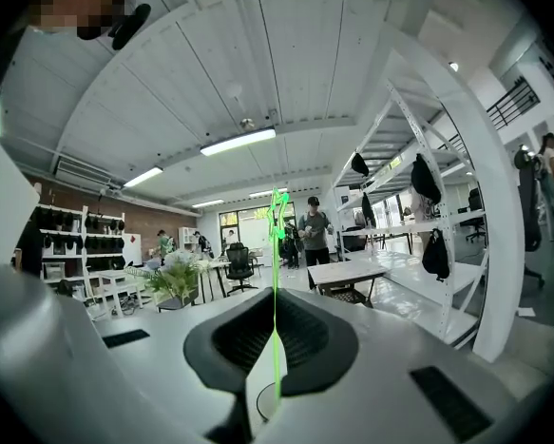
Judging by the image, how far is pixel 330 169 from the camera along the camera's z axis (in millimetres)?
4850

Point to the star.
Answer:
[277, 215]

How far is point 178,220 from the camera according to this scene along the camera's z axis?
243.49 inches

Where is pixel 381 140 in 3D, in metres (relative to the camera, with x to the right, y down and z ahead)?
(1.212, -0.929, 1.305)

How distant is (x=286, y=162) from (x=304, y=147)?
81.6 centimetres

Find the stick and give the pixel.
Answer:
[276,285]

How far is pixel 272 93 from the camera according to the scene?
1.78m

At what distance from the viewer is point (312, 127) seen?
2441 mm

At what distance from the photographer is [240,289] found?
3.47m

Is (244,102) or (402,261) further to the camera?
(244,102)

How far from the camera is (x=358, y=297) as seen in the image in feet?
5.09

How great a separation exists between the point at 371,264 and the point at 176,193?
6432 millimetres

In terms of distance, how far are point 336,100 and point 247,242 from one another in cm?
496.9

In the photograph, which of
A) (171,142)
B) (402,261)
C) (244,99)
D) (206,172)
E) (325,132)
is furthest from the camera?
(206,172)

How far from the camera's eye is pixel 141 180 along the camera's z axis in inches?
107.54

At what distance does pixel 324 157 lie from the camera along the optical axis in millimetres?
4125

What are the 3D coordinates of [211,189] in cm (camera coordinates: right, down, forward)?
(-252.4, -123.7, 513.2)

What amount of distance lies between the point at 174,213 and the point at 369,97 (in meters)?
8.01

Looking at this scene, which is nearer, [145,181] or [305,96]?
[305,96]
